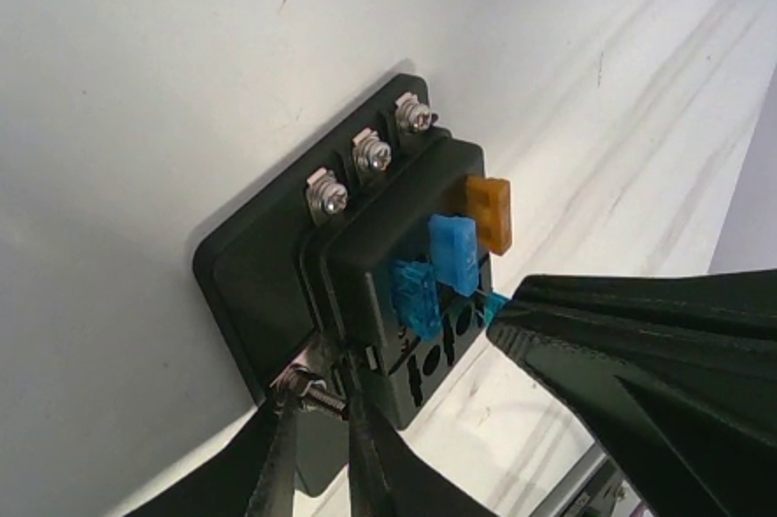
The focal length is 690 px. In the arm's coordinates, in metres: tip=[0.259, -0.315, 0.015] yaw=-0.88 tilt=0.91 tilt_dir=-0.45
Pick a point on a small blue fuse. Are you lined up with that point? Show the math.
Small blue fuse: pixel (413, 279)
Going straight down, the gripper lands at: (276, 392)
Gap right in the image ≈ 0.019 m
Gap up in the image ≈ 0.028 m
Image right, in the arm's axes = (cos(yaw), sin(yaw)) = (cos(-0.88), sin(-0.88)) = (0.637, -0.771)
Image up, in the arm's axes = (-sin(yaw), cos(yaw)) = (0.771, 0.637)
Move = gap right × image right + gap up × image up = 0.019 × (0.637, -0.771) + 0.028 × (0.771, 0.637) = (0.034, 0.003) m
Target = tip + move = (0.259, -0.315) + (0.034, 0.003) = (0.293, -0.312) m
Distance to move = √(0.034² + 0.003²) = 0.034 m
Lined up (within 0.02 m)? 0.034 ≥ 0.02, so no
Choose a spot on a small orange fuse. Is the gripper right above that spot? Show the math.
Small orange fuse: pixel (486, 193)
Going straight down, the gripper lands at: (276, 392)
Gap right in the image ≈ 0.047 m
Gap up in the image ≈ 0.039 m
Image right, in the arm's axes = (cos(yaw), sin(yaw)) = (cos(-0.88), sin(-0.88)) = (0.637, -0.771)
Image up, in the arm's axes = (-sin(yaw), cos(yaw)) = (0.771, 0.637)
Move = gap right × image right + gap up × image up = 0.047 × (0.637, -0.771) + 0.039 × (0.771, 0.637) = (0.060, -0.011) m
Target = tip + move = (0.259, -0.315) + (0.060, -0.011) = (0.319, -0.326) m
Distance to move = √(0.060² + (-0.011)²) = 0.061 m
Lined up (within 0.02 m)? 0.061 ≥ 0.02, so no
